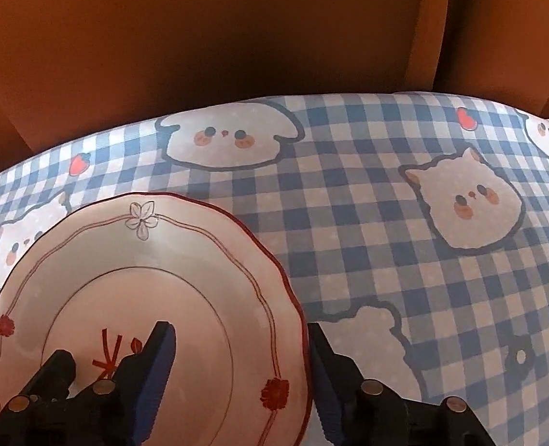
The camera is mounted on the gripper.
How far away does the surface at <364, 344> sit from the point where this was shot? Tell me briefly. 5.1 inches from the camera.
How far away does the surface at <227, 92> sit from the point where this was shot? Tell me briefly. 9.0 inches from the camera.
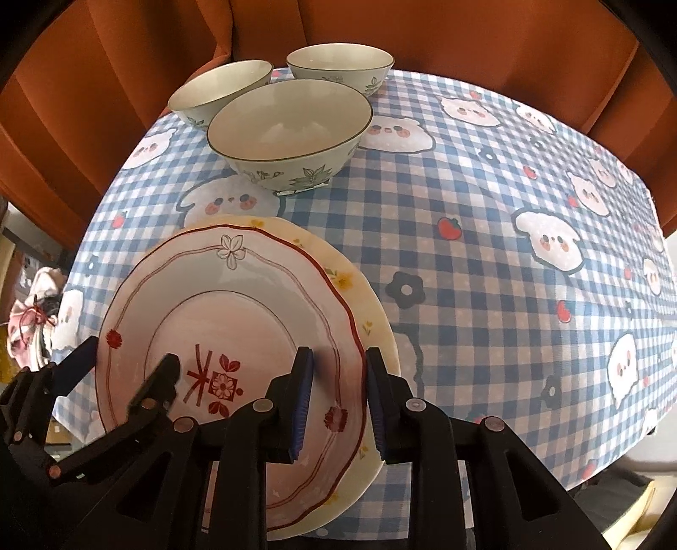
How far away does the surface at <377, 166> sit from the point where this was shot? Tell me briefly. 9.0 inches from the camera.
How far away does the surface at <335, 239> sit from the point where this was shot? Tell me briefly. 7.9 inches from the camera.
